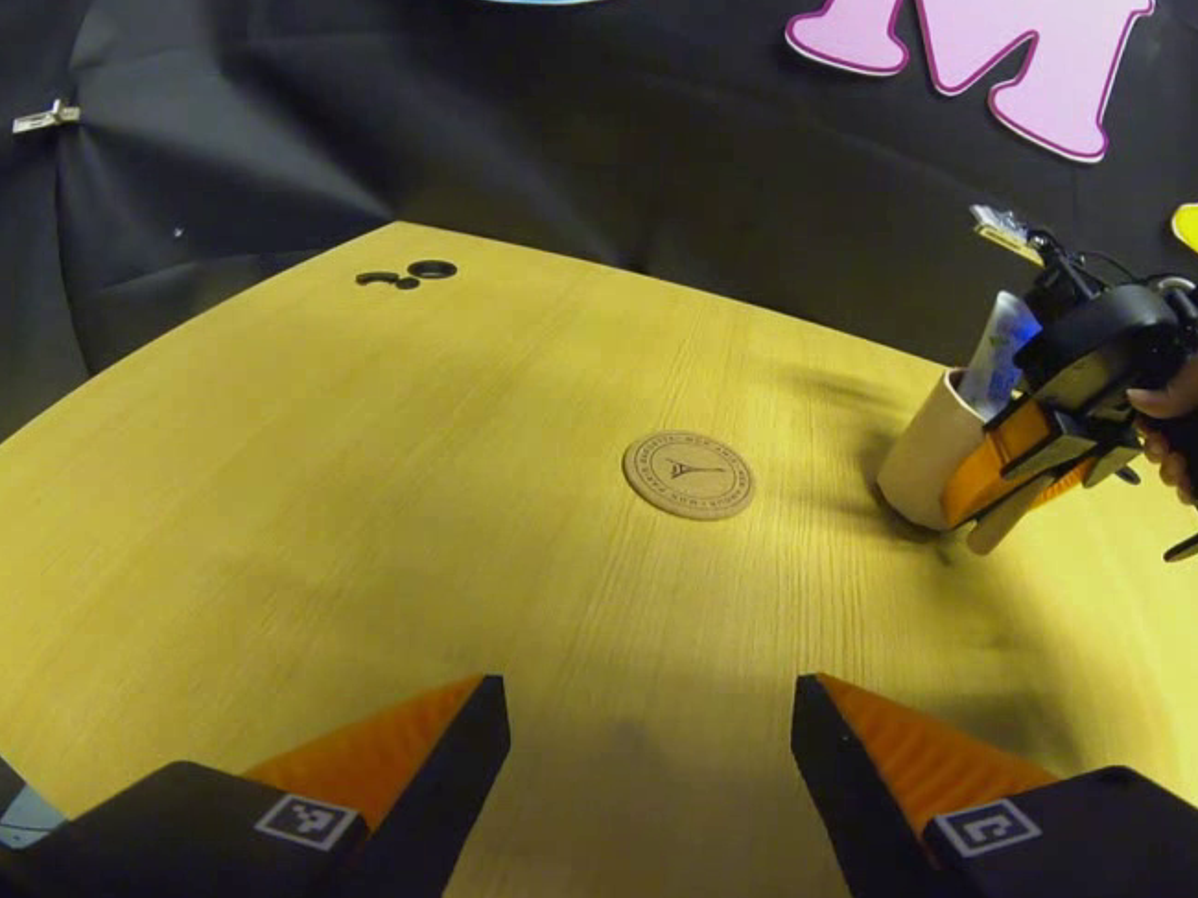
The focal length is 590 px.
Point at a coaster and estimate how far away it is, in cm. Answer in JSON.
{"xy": [690, 472], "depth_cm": 38.3}
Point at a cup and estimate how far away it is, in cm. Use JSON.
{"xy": [927, 450], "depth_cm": 36.2}
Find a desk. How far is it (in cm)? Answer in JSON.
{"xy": [310, 524], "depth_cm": 26.9}
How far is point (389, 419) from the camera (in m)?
0.358
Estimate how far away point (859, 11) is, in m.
0.391
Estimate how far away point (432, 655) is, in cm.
22.9
